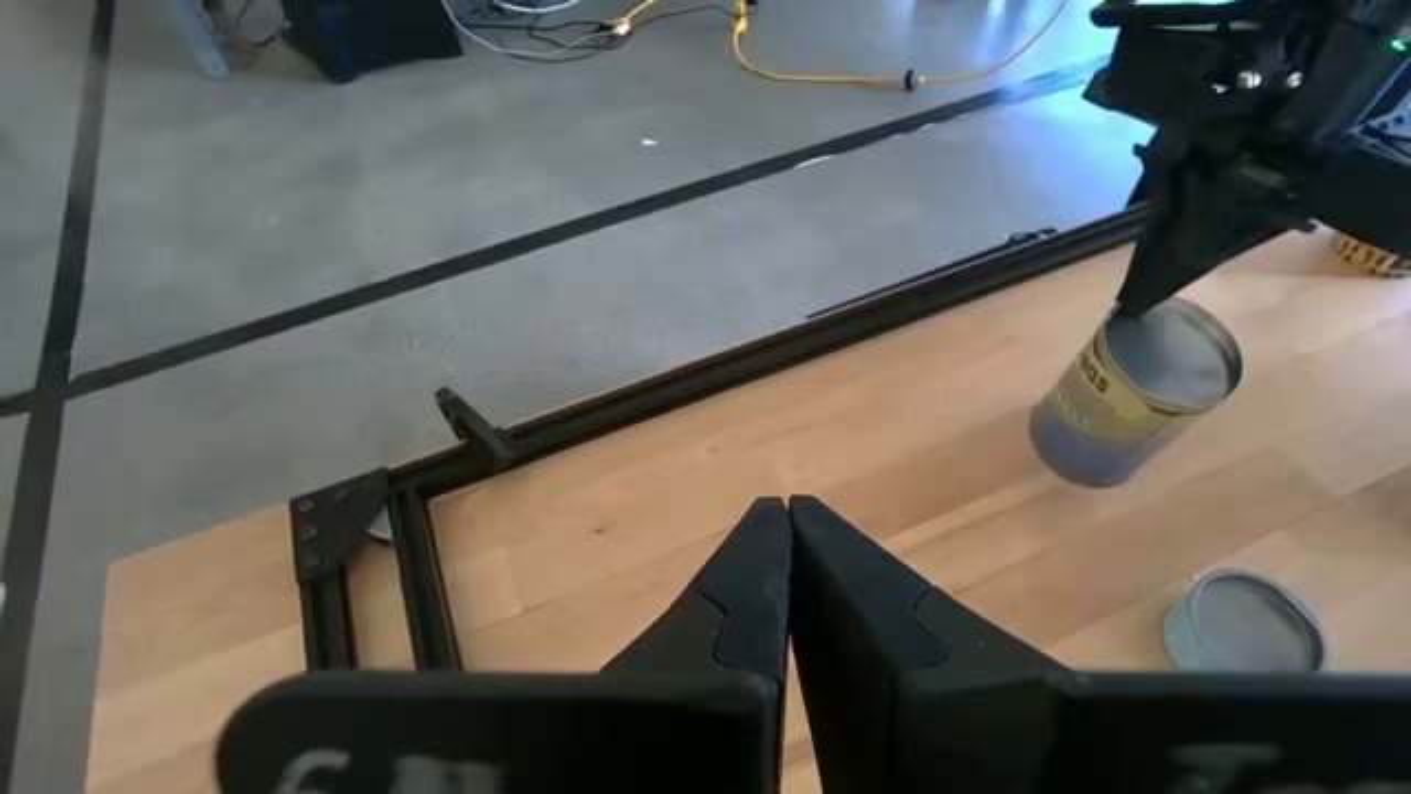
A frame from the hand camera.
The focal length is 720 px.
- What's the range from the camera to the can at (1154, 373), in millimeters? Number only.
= 351
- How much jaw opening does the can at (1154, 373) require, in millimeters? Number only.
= 66
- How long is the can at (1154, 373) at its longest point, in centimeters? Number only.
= 12.4
